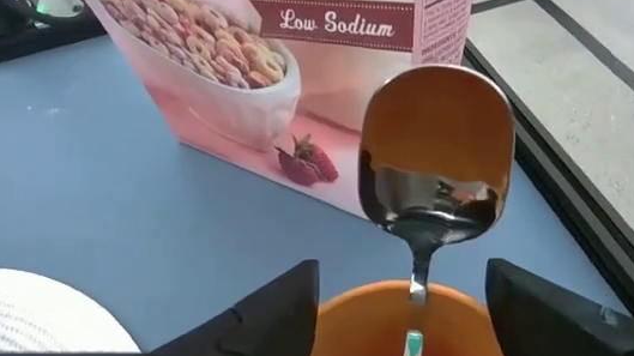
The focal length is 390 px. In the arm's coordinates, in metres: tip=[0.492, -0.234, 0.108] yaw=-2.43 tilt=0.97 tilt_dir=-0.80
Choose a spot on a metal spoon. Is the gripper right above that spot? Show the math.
Metal spoon: at (434, 145)
Going straight down, the gripper lands at: (399, 285)
Offset right in the picture ≈ 0.013 m
Offset up in the picture ≈ 0.035 m
Picture right, in the arm's axes = (cos(yaw), sin(yaw)) = (cos(-2.43), sin(-2.43)) = (-0.757, -0.653)
Picture up, in the arm's axes = (-sin(yaw), cos(yaw)) = (0.653, -0.757)
Move = offset right × picture right + offset up × picture up = 0.013 × (-0.757, -0.653) + 0.035 × (0.653, -0.757) = (0.013, -0.035) m
New position = tip + move = (0.492, -0.234) + (0.013, -0.035) = (0.505, -0.269) m
Distance to move = √(0.013² + (-0.035)²) = 0.037 m
Lined up (within 0.02 m)? 0.037 ≥ 0.02, so no
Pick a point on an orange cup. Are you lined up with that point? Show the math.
Orange cup: at (458, 349)
Going straight down, the gripper lands at: (399, 285)
Offset right in the picture ≈ 0.018 m
Offset up in the picture ≈ -0.013 m
Picture right, in the arm's axes = (cos(yaw), sin(yaw)) = (cos(-2.43), sin(-2.43)) = (-0.757, -0.653)
Picture up, in the arm's axes = (-sin(yaw), cos(yaw)) = (0.653, -0.757)
Move = offset right × picture right + offset up × picture up = 0.018 × (-0.757, -0.653) + (-0.013) × (0.653, -0.757) = (-0.022, -0.002) m
New position = tip + move = (0.492, -0.234) + (-0.022, -0.002) = (0.470, -0.236) m
Distance to move = √((-0.022)² + (-0.002)²) = 0.022 m
Lined up (within 0.02 m)? 0.022 ≥ 0.02, so no
